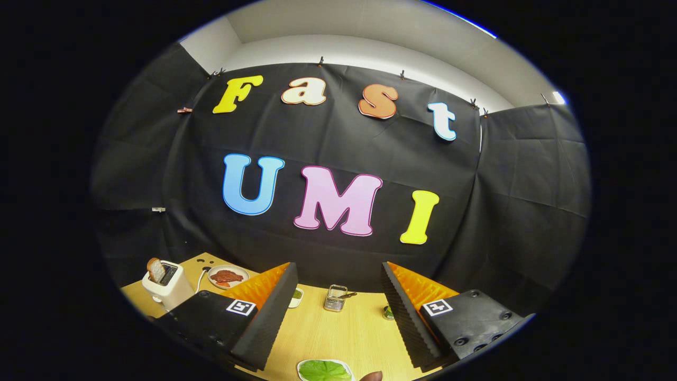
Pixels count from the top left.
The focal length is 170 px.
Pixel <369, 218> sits 741 mm from the camera.
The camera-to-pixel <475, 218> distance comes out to 729 mm.
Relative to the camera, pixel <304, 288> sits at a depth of 669 mm.
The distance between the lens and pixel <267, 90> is 695 mm.
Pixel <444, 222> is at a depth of 768 mm.
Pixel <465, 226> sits 751 mm from the camera.
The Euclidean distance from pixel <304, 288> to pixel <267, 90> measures 1147 mm.
